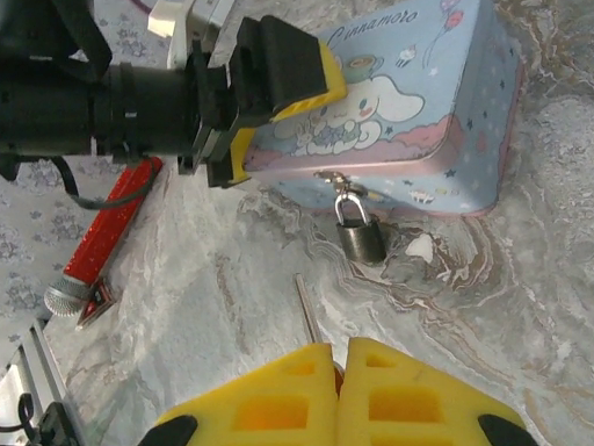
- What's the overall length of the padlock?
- 52 millimetres
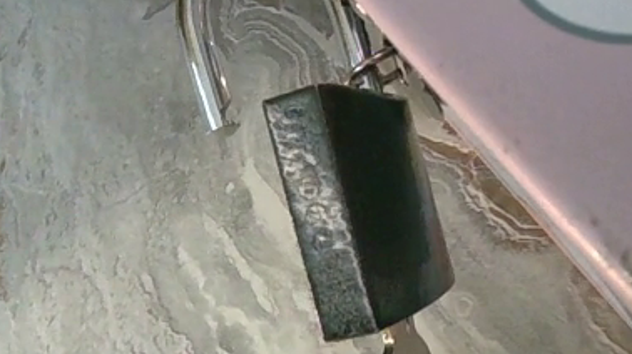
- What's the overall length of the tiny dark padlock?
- 29 millimetres
